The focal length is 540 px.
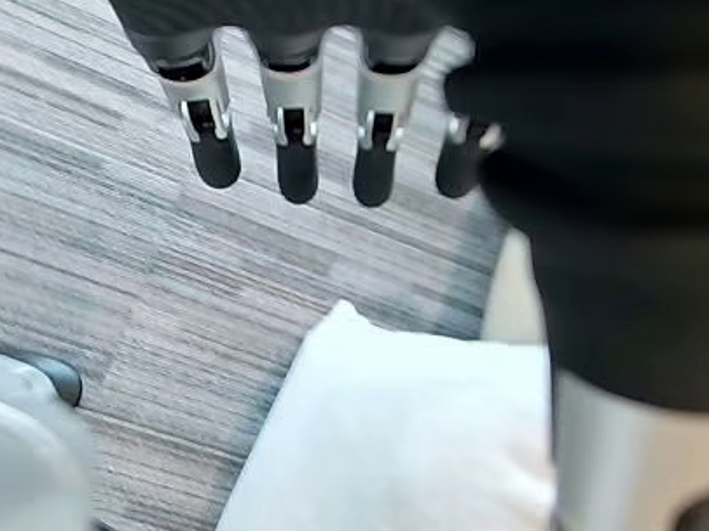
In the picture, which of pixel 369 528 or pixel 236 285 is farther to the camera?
pixel 236 285

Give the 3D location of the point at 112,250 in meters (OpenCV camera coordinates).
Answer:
(-0.250, -0.015, 0.581)

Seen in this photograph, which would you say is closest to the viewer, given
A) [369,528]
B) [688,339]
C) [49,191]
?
[688,339]

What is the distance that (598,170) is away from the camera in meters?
0.05

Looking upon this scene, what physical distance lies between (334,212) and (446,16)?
582mm

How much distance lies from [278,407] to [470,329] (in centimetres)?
25.0

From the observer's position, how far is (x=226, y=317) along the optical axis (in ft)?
1.96

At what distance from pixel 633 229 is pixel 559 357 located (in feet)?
0.06

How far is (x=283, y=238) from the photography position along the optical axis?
24.58 inches

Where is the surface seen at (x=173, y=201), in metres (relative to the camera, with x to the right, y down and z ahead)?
(-0.194, -0.068, 0.602)

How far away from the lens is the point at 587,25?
0.05 meters

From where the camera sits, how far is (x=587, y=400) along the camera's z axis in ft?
0.20

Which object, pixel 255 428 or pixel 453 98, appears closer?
pixel 453 98

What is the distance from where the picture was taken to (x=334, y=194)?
64.3 cm

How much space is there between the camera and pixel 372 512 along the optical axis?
343 millimetres

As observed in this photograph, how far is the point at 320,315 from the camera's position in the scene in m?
0.62

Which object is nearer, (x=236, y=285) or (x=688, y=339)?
(x=688, y=339)

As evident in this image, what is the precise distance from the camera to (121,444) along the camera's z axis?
55.6 cm

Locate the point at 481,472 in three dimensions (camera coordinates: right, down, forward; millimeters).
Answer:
(70, 115, 298)

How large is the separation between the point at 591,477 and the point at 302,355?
535 mm

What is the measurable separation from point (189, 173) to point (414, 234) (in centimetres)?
26.5

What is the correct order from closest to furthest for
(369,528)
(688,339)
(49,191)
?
(688,339) → (369,528) → (49,191)
